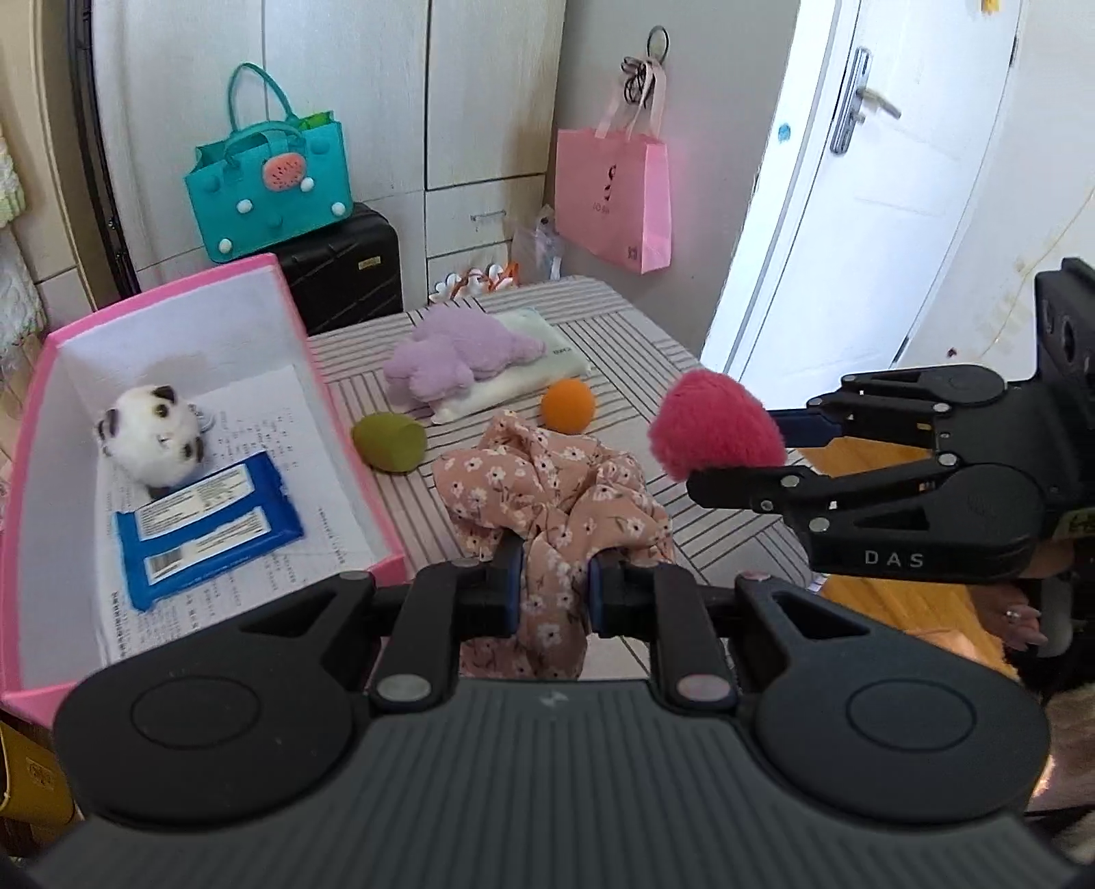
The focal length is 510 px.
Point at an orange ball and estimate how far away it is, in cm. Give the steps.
Position in the image: (568, 405)
Edge pixels: (540, 406), (595, 406)
Span in the image = 595 − 540 = 55 px
Physical span ≈ 3.9 cm
Depth = focal length × physical span / span in the image = 510 × 3.9 / 55 = 36.2 cm
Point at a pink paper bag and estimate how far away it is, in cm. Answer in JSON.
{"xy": [610, 174], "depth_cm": 93.6}
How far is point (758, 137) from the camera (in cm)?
68.3
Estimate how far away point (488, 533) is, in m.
0.145
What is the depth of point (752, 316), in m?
0.946
